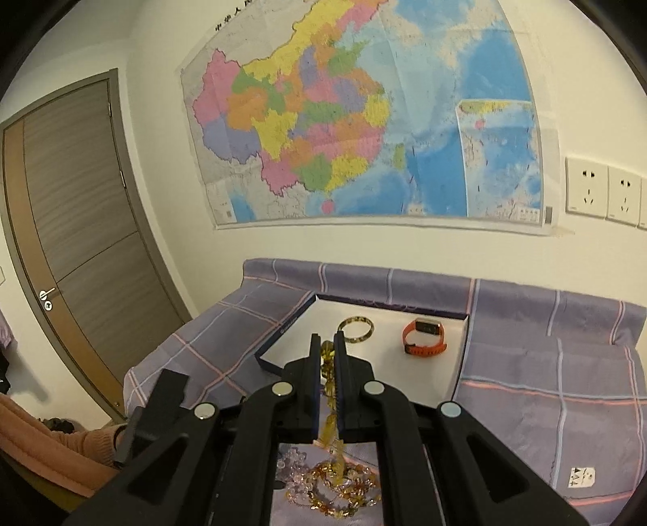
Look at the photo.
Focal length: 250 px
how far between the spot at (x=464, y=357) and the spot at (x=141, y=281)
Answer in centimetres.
159 centimetres
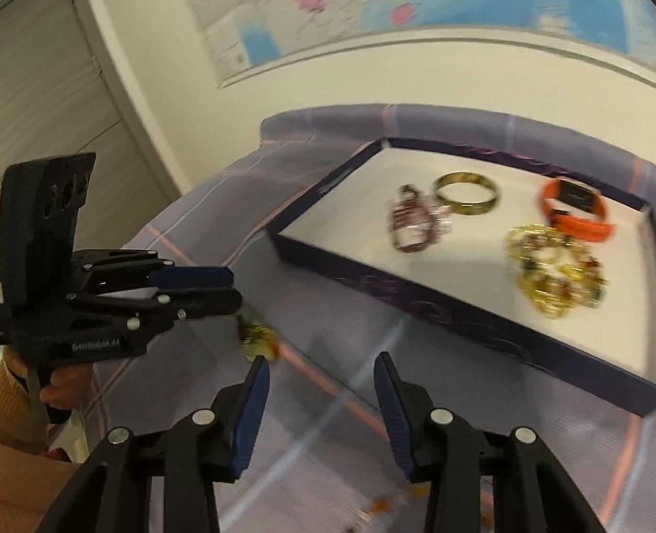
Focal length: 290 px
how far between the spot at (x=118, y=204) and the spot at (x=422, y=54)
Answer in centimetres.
135 centimetres
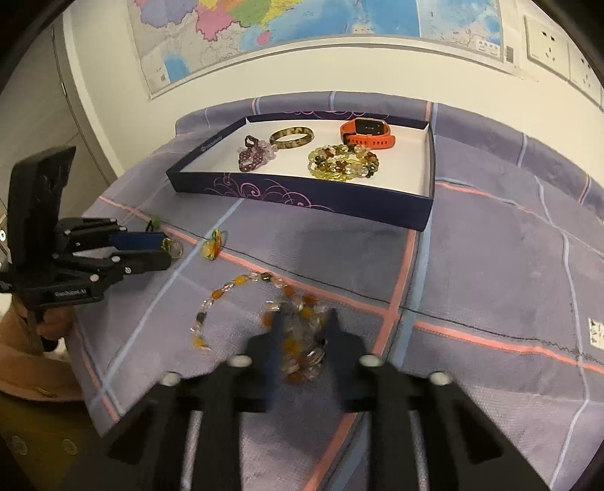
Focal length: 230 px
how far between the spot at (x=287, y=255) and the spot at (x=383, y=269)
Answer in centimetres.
7 centimetres
